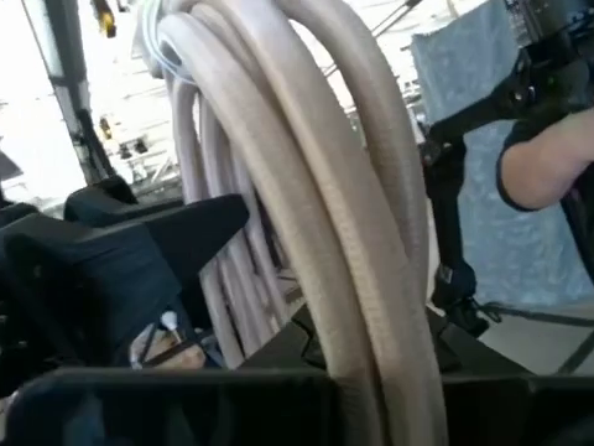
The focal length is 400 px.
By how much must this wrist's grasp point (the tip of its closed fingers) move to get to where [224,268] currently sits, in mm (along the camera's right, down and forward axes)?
(-47, -1, 59)

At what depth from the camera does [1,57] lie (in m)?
2.876

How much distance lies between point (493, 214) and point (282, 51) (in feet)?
8.601

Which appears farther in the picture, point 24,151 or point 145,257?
point 24,151

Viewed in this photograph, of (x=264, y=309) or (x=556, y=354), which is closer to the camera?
(x=264, y=309)

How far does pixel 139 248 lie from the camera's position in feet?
0.518

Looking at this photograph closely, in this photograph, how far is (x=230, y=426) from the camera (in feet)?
0.118

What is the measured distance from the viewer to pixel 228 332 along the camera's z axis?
0.532 feet

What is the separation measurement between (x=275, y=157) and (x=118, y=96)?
4014mm

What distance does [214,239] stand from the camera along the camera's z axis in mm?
164

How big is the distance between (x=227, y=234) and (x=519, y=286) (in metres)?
2.715

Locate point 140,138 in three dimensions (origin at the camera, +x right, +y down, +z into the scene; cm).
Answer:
(-145.2, -79.0, 383.4)

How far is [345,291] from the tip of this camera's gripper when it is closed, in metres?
0.051

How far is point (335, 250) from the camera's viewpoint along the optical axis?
6.0cm

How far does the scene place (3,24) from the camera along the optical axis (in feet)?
8.640

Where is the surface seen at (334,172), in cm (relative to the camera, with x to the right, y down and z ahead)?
(0.6, -0.8, 6.1)

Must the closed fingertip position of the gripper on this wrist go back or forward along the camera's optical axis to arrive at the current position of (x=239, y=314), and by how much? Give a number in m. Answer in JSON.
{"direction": "forward", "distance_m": 0.053}

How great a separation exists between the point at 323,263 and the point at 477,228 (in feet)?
8.905

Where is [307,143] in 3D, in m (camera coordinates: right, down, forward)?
(0.002, -0.012, 0.063)

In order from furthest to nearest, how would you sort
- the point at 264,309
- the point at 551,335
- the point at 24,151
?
1. the point at 24,151
2. the point at 551,335
3. the point at 264,309

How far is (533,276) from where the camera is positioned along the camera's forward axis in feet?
7.673

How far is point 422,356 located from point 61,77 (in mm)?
2572

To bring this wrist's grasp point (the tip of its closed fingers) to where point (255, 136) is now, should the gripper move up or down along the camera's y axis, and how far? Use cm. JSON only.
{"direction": "up", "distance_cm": 3.4}

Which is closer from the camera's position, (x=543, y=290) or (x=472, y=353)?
(x=472, y=353)

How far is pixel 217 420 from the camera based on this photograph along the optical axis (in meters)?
0.036

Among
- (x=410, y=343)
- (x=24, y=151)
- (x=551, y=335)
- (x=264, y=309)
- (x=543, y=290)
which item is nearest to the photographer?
(x=410, y=343)
